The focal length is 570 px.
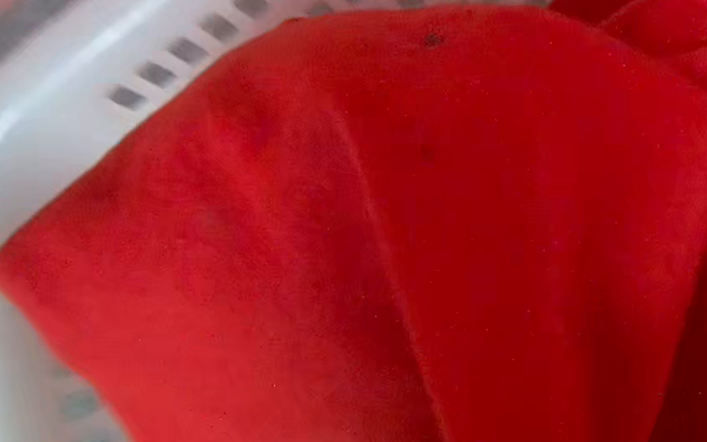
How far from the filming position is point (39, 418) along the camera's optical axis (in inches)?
6.31

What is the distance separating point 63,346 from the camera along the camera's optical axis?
11.3 cm

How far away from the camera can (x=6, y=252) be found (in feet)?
0.378

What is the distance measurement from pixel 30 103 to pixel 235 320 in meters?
0.093

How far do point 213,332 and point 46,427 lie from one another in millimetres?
79

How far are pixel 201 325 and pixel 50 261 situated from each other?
27mm

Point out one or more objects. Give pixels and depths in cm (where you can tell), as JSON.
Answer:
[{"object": "basket", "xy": [3, 105], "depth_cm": 16.4}, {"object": "red shorts", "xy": [502, 254]}]

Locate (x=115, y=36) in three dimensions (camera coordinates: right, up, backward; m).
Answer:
(-0.053, 0.041, -0.152)

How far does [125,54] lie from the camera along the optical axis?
15.5 centimetres

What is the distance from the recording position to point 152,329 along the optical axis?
10.6 cm

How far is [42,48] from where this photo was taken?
0.158 m

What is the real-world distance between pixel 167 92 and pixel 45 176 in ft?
0.117

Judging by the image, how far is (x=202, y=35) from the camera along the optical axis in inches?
6.07

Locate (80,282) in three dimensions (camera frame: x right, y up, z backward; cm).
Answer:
(-4.2, -0.9, -10.9)

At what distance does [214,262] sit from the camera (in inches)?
3.99
